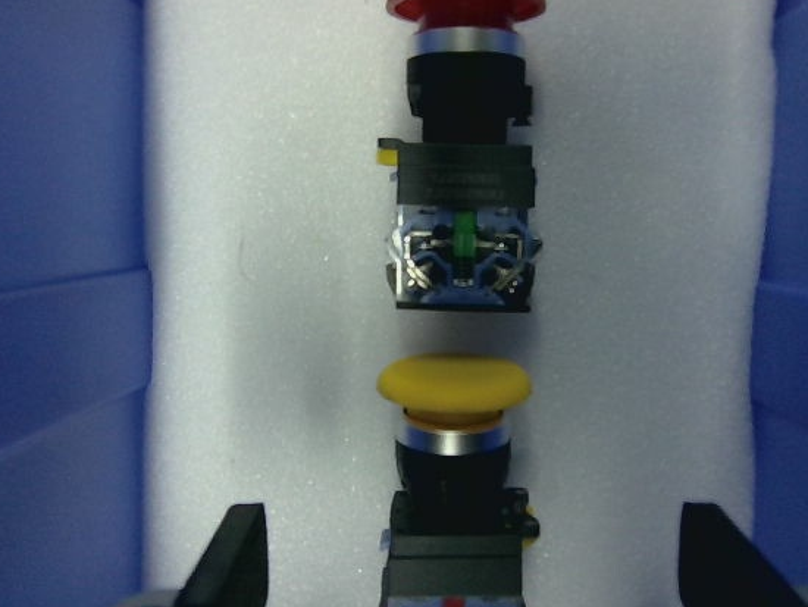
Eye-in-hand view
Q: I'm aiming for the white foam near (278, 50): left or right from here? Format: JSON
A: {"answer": "left"}
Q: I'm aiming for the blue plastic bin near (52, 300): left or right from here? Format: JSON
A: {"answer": "left"}
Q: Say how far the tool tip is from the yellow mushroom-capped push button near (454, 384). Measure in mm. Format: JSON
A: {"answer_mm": 32}
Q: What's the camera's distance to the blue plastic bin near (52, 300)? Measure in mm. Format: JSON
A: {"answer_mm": 147}
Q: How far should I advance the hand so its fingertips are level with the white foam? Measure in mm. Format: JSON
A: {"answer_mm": 39}
